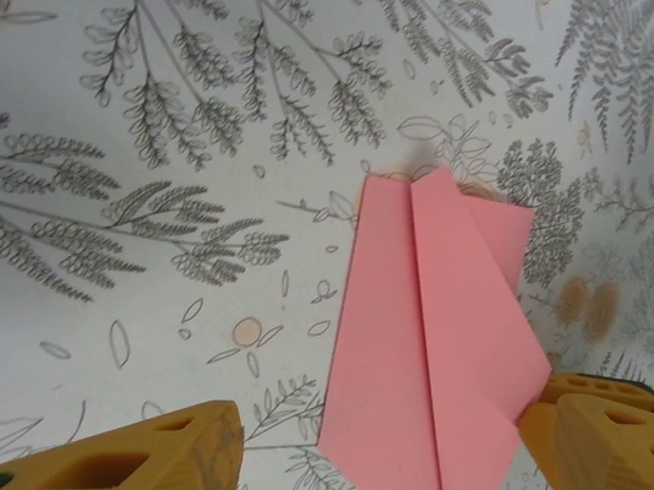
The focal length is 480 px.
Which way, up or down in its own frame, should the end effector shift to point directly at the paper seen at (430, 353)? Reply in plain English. You'd move down.
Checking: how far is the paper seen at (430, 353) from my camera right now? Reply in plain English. 7.8 inches or so.
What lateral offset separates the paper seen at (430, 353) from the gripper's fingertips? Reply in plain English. It's 0.6 inches right.
